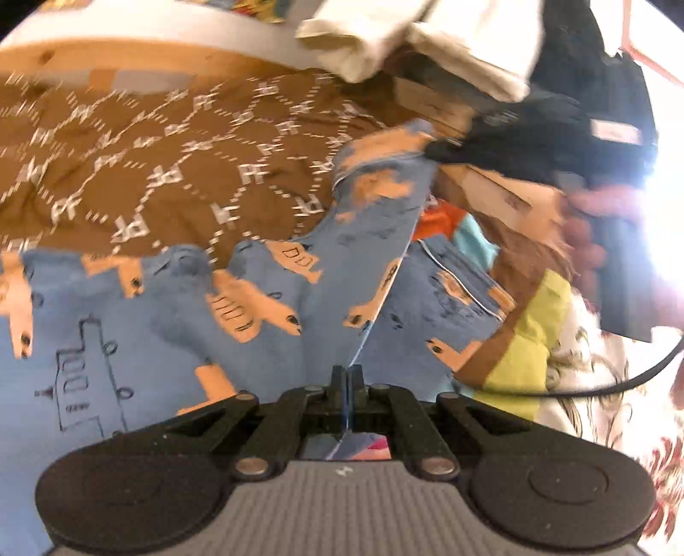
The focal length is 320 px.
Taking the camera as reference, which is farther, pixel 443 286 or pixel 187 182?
pixel 443 286

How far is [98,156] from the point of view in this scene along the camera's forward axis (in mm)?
240

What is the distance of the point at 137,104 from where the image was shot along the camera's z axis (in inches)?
12.84

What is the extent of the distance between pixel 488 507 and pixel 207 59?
2.015 ft

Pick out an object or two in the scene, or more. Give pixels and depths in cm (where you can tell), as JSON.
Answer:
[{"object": "black cable", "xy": [621, 388]}, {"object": "floral white cloth", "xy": [598, 381], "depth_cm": 25.4}, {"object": "brown patterned bedspread", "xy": [149, 162], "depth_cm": 25.0}, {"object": "yellow-green garment", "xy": [530, 334], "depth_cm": 28.7}]

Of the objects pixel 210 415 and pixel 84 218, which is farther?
pixel 84 218

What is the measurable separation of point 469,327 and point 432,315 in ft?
0.126

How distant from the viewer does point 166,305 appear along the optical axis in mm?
182

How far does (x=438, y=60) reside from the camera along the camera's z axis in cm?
37.1

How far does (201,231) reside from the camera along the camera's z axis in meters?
0.252

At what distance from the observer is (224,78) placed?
1.399 feet

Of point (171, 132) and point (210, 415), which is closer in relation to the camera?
point (210, 415)

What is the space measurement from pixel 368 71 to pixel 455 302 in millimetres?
334

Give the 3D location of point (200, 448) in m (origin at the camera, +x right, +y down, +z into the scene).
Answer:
(-0.035, 0.036, 0.064)

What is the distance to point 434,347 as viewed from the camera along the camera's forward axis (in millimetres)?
255

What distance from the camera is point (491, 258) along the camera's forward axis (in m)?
0.330

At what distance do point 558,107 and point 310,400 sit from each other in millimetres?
186

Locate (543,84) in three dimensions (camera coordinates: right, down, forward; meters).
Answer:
(0.314, -0.339, 0.346)
